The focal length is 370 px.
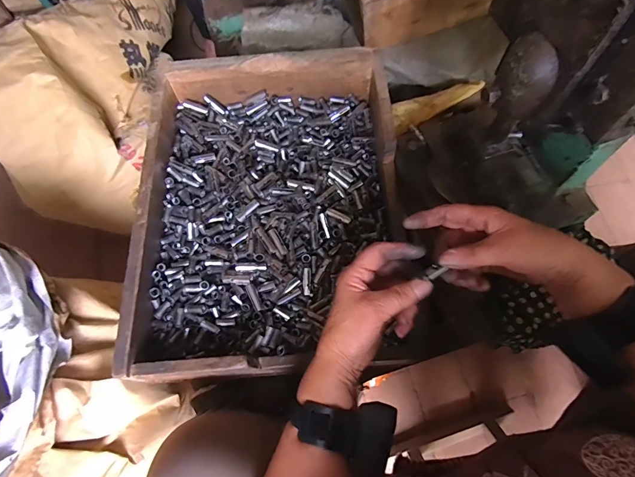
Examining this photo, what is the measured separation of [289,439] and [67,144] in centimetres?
67.0

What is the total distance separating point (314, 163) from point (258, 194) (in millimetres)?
102

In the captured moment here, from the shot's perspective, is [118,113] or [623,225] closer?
[118,113]

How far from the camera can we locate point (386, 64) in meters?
0.699

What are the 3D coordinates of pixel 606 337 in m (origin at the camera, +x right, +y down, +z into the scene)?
(0.265, 0.092, 0.346)

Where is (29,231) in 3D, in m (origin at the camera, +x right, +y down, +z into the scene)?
(-0.754, -0.018, 0.957)

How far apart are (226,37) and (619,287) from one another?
721 millimetres

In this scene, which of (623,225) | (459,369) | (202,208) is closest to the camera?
(202,208)

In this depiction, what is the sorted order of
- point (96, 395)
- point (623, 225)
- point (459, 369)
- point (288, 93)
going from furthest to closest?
point (623, 225) → point (459, 369) → point (288, 93) → point (96, 395)

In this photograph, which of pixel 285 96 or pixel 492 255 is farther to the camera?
pixel 285 96

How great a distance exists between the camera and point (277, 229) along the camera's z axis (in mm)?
504

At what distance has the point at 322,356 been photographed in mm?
353

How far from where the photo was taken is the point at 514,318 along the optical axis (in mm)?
507

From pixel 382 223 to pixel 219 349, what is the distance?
0.279 metres

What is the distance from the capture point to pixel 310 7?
679 millimetres

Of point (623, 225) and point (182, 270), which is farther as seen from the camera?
point (623, 225)

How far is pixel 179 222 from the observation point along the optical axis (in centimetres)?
52.1

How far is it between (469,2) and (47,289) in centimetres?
80.5

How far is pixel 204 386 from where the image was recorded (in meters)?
0.483

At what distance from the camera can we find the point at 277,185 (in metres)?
0.539

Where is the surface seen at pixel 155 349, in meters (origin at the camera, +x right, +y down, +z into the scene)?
(-0.208, 0.142, 0.462)

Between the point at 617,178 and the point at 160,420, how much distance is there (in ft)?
4.139

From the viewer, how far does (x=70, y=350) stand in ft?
1.566
